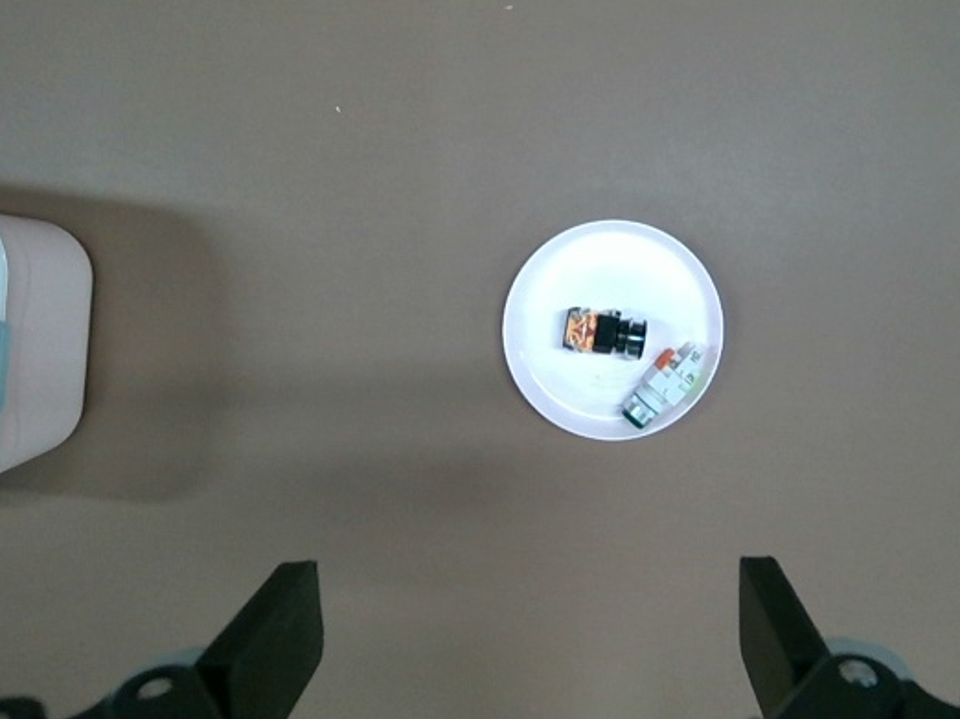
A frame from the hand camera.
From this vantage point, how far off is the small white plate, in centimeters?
approximately 60.5 cm
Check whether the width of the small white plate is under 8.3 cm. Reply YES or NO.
NO
